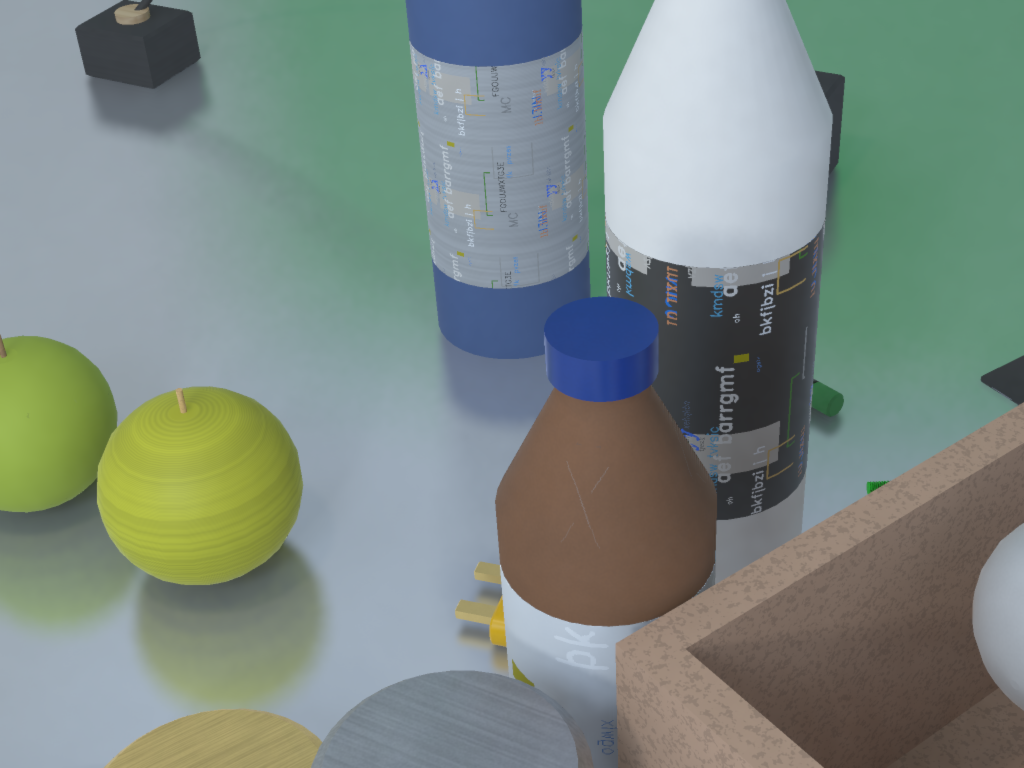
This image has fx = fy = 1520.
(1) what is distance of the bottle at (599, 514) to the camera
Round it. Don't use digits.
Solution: Forty centimetres
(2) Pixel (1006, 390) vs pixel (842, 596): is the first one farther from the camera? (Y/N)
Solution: Y
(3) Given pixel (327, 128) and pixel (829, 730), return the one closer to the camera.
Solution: Pixel (829, 730)
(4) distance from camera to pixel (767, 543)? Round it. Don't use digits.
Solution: Fifty-eight centimetres
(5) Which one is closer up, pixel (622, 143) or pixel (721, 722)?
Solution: Pixel (721, 722)
